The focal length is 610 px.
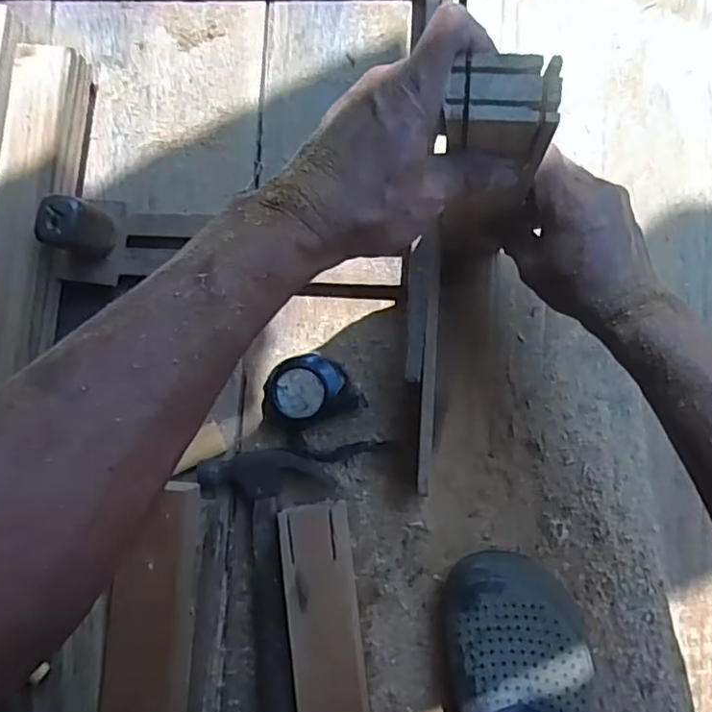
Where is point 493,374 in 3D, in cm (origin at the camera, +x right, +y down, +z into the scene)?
(11.7, 1.5, 50.8)

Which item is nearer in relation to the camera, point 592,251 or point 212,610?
point 592,251

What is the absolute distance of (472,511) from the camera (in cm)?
50.9

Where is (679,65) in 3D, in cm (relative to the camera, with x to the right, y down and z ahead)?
(28.2, -25.3, 50.1)

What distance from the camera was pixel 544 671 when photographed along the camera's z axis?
453 mm

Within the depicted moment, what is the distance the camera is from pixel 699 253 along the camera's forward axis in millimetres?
491

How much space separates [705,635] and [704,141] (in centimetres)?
40.6

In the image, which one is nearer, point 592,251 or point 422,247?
point 592,251

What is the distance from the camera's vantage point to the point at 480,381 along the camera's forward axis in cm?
50.9

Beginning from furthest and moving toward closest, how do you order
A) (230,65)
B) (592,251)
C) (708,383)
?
(230,65) > (592,251) > (708,383)

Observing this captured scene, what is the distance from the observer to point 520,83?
26.6 centimetres

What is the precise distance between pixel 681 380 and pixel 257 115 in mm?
419

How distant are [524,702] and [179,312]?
0.386 meters

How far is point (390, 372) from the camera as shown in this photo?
0.522 m

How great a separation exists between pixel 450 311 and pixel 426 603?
244 millimetres

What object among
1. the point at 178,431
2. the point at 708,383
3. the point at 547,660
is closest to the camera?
the point at 178,431

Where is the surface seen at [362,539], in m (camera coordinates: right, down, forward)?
(0.006, 0.154, 0.522)

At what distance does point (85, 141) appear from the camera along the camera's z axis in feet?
1.818

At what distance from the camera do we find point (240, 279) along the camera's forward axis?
0.254 m

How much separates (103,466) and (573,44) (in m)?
0.513

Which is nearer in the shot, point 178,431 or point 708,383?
point 178,431

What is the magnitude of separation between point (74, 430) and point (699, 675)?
0.506 meters

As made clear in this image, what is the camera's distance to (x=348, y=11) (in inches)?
21.31
